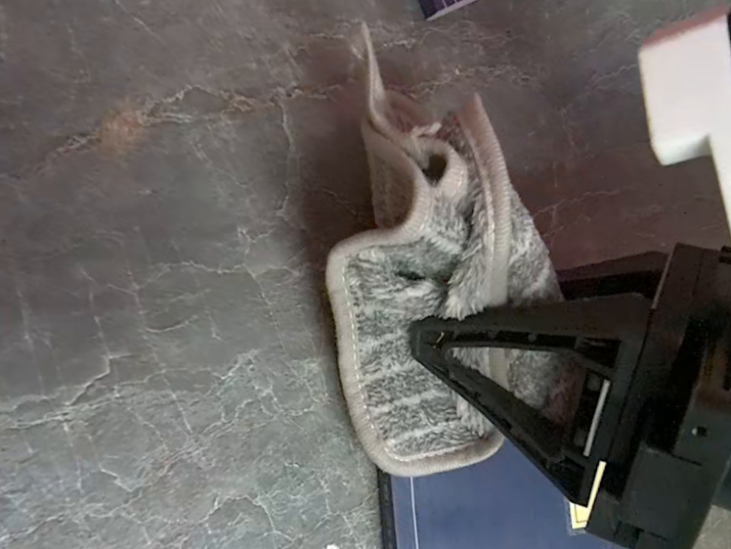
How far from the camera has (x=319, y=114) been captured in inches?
10.49

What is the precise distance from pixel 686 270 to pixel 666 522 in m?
0.078

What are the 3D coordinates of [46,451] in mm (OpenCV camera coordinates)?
(-101, 52, 196)

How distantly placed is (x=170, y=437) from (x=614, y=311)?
0.484ft

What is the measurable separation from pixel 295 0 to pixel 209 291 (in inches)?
4.41

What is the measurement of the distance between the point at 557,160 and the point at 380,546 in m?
0.189

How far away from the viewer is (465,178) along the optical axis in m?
0.210

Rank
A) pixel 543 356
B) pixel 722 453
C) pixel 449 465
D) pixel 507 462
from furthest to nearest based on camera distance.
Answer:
pixel 507 462 → pixel 449 465 → pixel 543 356 → pixel 722 453

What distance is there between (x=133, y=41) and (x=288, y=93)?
5.8 centimetres

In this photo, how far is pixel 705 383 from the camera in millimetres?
185

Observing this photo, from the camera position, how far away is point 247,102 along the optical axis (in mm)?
252

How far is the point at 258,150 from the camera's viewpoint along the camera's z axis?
251 mm

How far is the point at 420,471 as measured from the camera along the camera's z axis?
24.7 centimetres

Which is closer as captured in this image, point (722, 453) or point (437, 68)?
point (722, 453)

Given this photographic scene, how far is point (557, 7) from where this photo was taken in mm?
345

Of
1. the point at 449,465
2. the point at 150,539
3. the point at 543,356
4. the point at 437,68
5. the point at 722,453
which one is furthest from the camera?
the point at 437,68

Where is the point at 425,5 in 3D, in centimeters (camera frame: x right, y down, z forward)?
(2.4, -10.3, 30.0)

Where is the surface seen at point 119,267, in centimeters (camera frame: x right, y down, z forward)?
(-8.3, -0.1, 21.7)

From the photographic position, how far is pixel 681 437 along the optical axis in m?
0.177

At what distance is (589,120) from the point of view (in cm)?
34.6

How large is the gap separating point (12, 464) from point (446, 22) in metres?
0.241

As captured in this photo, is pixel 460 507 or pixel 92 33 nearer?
pixel 92 33
